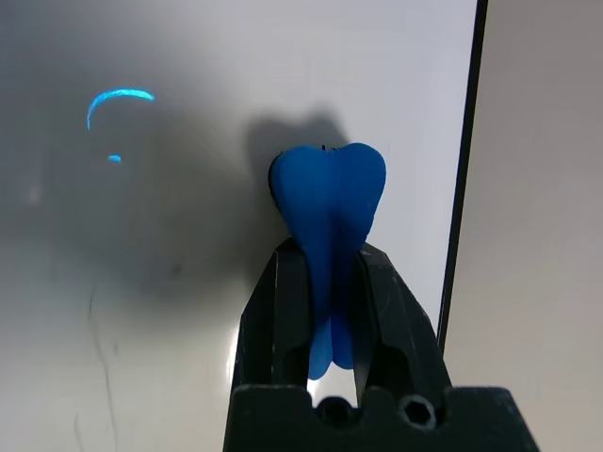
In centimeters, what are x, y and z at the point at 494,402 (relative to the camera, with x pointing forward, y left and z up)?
(6.4, -3.5, -3.1)

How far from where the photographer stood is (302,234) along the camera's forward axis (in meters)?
0.111

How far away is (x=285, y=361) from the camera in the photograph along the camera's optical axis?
0.076m

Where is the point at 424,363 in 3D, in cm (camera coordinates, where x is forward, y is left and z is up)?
(7.6, -2.6, -2.8)

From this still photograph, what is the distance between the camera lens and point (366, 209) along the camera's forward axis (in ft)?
0.368

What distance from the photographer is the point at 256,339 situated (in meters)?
0.081

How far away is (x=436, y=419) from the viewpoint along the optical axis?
0.062m

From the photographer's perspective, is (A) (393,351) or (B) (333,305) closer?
(A) (393,351)

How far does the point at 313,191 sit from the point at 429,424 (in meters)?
0.068

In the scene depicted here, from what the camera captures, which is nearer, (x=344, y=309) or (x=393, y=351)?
(x=393, y=351)

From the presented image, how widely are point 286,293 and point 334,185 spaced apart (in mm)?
37

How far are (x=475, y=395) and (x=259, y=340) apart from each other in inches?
1.70

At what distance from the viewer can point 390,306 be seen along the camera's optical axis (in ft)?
0.290

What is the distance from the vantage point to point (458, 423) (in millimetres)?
61

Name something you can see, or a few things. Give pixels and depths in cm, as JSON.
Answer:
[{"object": "eraser", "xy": [329, 193], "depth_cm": 11.2}]

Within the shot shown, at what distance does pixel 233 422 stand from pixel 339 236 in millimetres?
65

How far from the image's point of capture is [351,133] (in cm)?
15.1
